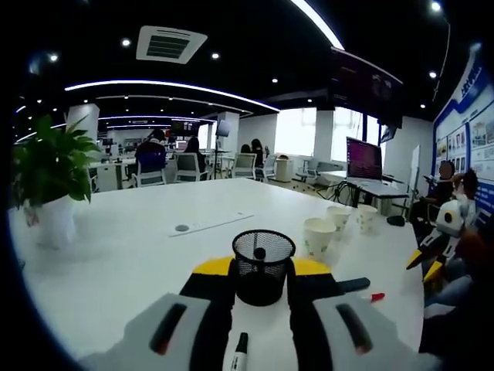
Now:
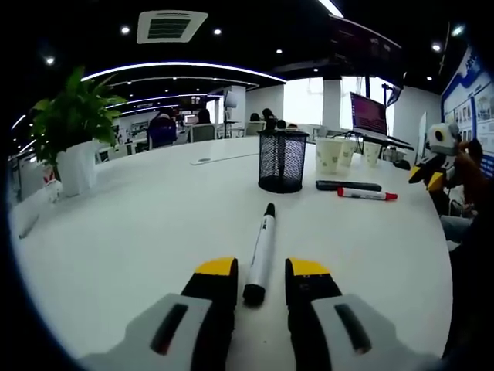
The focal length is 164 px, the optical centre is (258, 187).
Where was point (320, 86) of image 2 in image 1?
[313, 117]
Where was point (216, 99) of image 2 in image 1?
[210, 123]
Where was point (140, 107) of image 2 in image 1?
[135, 123]
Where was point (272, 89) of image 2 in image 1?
[265, 117]
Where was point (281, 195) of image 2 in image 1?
[258, 310]
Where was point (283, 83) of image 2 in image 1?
[277, 113]
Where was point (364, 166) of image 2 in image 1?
[356, 233]
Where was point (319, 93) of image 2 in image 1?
[312, 124]
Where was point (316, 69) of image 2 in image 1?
[310, 100]
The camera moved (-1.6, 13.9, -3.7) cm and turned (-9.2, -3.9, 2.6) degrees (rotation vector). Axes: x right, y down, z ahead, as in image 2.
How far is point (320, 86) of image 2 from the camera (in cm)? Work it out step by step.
Same point in image 1: (313, 117)
Lens distortion: too large to triangulate
Estimated depth ≈ 415.1 cm
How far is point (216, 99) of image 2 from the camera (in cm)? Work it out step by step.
Same point in image 1: (210, 123)
Lens distortion: too large to triangulate
Estimated depth ≈ 547.1 cm
